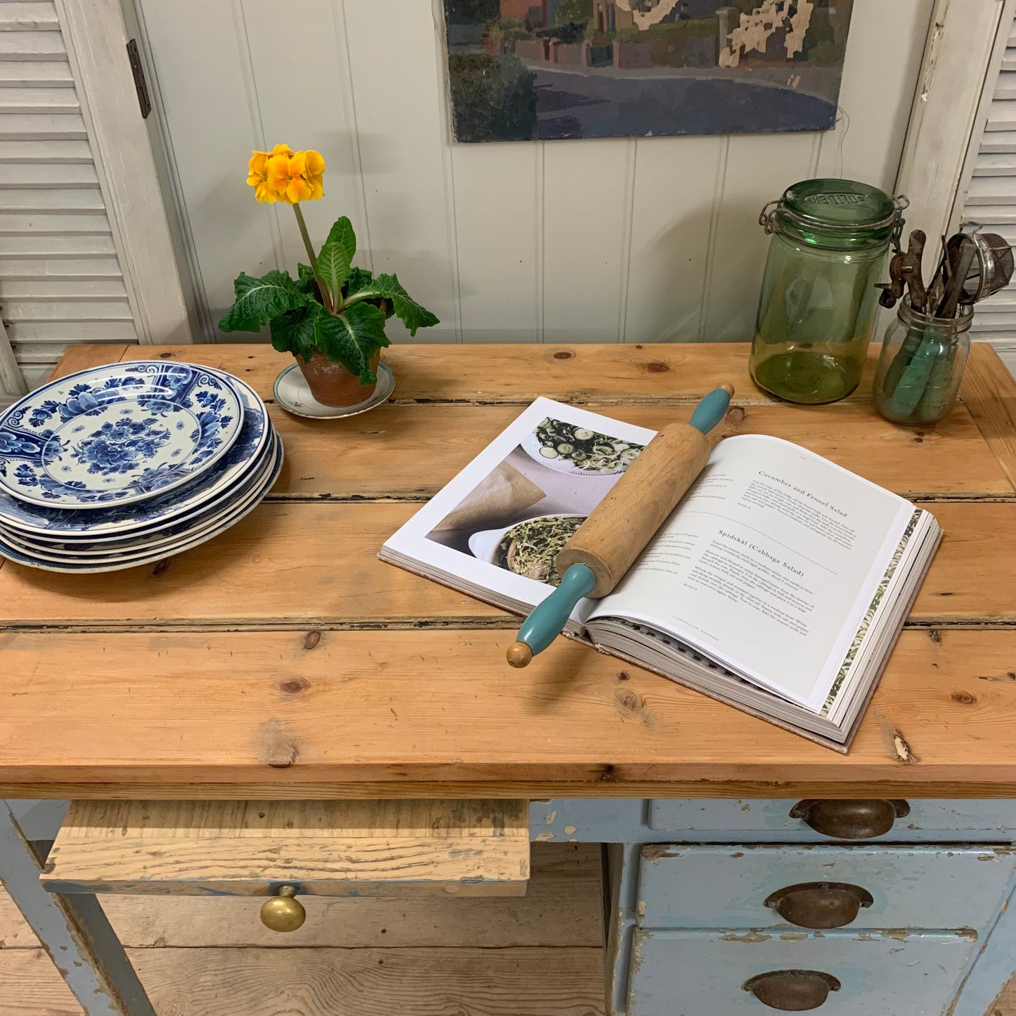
Question: Could a parallel gripper set to 6 cm close around the green glass jar at column 820, row 287? Write 1 for yes and 0 for no.
Answer: 0

Question: Given the kitchen utensil at column 622, row 522 and the green glass jar at column 820, row 287, return the one closer to the camera.
Answer: the kitchen utensil

Question: which is bigger between the green glass jar at column 820, row 287 and the wire bail clasp on jar at column 835, row 228
Answer: the green glass jar

Question: What's the span of the open cookbook along its longest direction? Answer in centimeters. Roughly is fine.
Answer: 38 cm

Question: What's the minimum gripper opening that fits around the kitchen utensil at column 622, row 522? Answer in centimeters. Roughly is fine.
Answer: 5 cm

